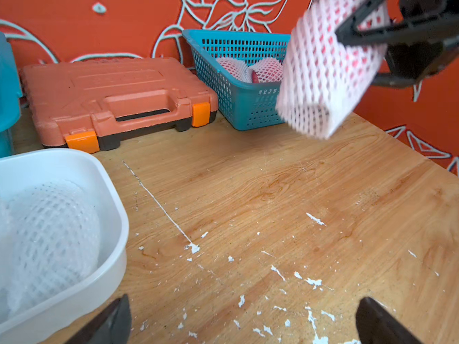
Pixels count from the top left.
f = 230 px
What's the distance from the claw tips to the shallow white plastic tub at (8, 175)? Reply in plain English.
Straight-line range from the fingertips to the shallow white plastic tub: 10.8 inches.
